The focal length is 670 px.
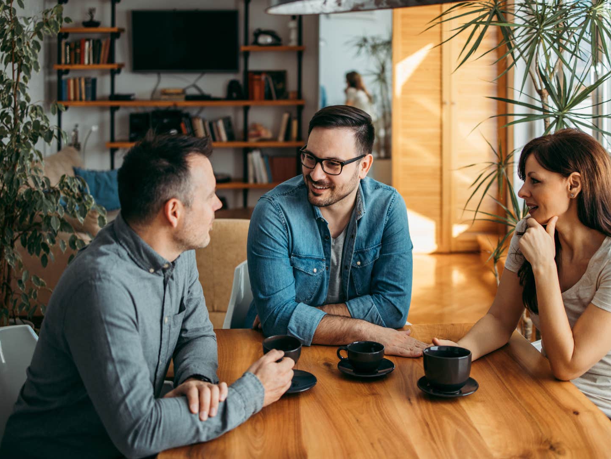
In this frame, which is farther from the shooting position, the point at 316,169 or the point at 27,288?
the point at 27,288

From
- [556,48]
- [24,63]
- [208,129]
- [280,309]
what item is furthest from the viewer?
[208,129]

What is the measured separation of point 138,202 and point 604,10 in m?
1.83

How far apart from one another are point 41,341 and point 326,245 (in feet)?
2.72

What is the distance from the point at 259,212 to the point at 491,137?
175 inches

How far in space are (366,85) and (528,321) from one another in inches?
141

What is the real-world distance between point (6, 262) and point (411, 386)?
2.81 m

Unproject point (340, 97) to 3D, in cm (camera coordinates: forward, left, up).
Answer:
(628, -33, 124)

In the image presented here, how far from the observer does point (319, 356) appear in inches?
60.5

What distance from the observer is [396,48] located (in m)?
5.88

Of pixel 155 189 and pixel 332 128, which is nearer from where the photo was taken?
pixel 155 189

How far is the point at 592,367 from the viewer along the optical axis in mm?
1565

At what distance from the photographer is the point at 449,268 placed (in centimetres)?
557

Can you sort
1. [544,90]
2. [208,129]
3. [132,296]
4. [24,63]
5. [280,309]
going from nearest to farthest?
[132,296] < [280,309] < [544,90] < [24,63] < [208,129]

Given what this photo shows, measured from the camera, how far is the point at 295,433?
115cm

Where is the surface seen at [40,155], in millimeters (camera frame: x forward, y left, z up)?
(3475, 1357, 379)

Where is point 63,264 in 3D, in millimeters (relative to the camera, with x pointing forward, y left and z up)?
(3976, 1417, -208)

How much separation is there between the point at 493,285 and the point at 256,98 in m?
3.14

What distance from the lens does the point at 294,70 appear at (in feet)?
22.7

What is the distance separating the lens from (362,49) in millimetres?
6072

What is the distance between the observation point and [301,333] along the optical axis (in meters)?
1.65

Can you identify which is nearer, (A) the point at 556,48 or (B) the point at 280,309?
(B) the point at 280,309

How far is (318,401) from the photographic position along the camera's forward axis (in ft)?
4.17
